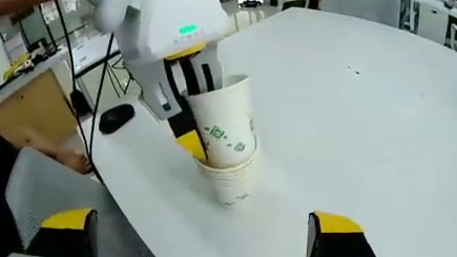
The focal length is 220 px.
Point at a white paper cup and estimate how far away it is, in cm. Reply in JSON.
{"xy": [222, 111], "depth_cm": 19.7}
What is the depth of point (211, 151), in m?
0.22
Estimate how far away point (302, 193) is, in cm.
28.0
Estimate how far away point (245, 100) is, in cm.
20.4
